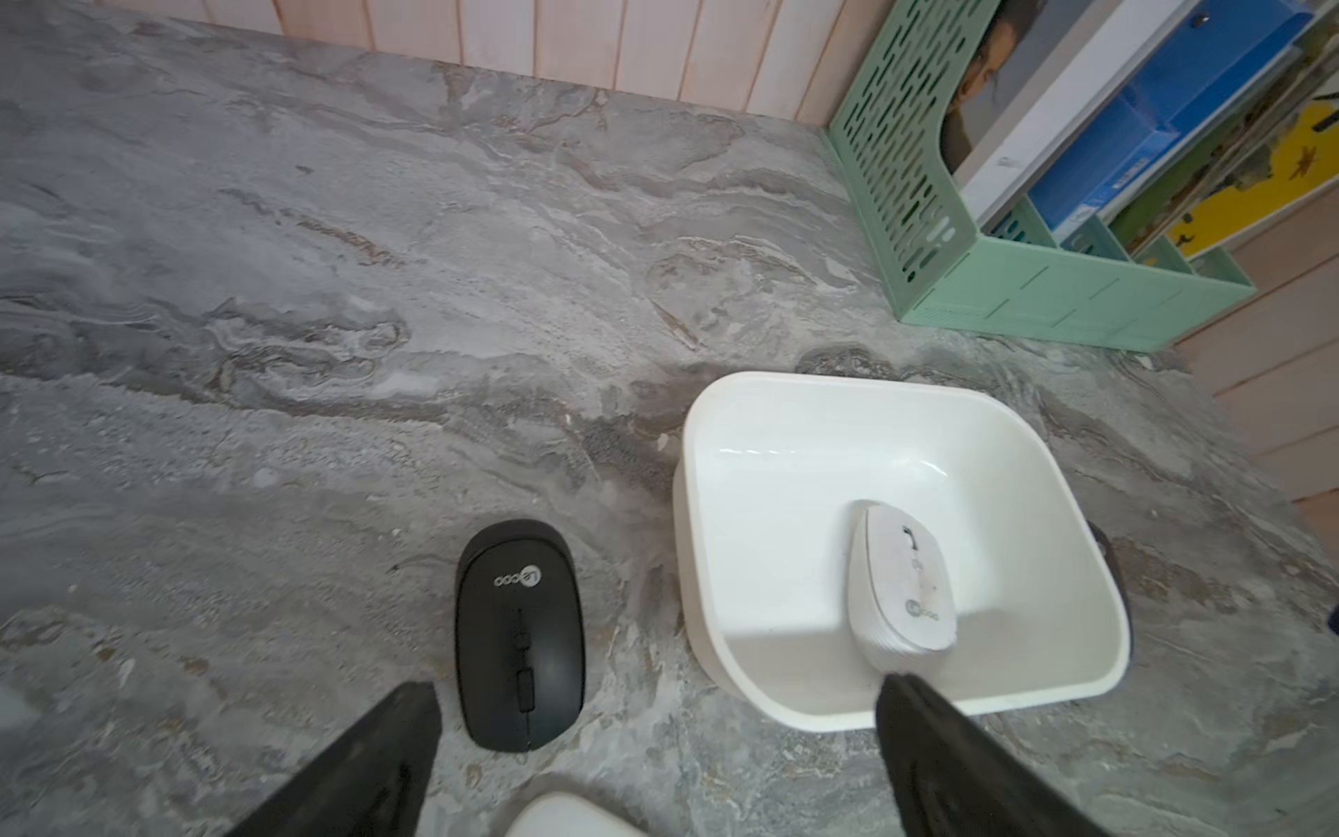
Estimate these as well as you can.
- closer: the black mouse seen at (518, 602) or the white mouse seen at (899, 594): the black mouse
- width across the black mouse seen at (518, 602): 6 centimeters
